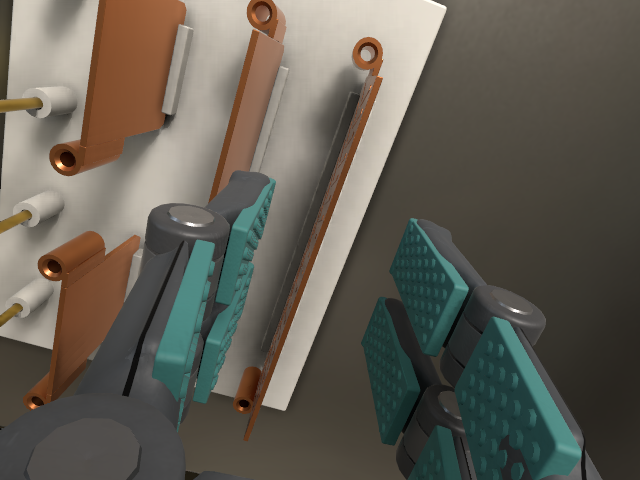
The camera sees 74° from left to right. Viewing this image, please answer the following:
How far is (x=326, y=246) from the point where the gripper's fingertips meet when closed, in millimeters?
176

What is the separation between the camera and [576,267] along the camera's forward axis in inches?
12.65

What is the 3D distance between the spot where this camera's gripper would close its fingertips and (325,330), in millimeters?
221

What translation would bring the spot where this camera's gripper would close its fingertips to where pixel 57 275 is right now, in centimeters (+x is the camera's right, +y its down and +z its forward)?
(-13.5, 0.3, 9.0)

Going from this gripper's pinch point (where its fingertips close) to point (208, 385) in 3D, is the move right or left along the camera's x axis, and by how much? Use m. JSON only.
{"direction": "left", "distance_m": 0.028}

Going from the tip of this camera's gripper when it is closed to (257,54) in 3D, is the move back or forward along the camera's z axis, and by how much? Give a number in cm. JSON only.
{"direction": "forward", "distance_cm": 5.9}

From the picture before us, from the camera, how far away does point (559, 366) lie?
0.35 metres

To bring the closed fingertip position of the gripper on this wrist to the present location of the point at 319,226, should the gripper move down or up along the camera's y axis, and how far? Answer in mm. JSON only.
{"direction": "up", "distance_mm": 23}

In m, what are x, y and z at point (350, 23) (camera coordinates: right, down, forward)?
(0.018, -0.127, 0.251)

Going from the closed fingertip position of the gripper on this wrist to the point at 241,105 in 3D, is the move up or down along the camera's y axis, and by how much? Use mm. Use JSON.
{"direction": "up", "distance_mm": 75}

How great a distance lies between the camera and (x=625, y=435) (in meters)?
0.38

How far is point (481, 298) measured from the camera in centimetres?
9.1

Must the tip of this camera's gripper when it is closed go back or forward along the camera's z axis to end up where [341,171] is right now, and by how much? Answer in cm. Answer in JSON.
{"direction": "forward", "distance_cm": 7.0}

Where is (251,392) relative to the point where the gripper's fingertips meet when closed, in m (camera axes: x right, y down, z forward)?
(-0.049, 0.092, 0.172)

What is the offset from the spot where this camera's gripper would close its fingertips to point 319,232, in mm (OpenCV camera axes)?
(-1, -19, 81)

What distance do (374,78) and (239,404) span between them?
0.758ft

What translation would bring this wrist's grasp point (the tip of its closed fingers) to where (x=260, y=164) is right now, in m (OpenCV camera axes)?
(-0.038, -0.063, 0.142)

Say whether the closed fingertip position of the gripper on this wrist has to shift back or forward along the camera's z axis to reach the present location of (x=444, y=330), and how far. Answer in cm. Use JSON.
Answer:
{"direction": "back", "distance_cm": 2.8}
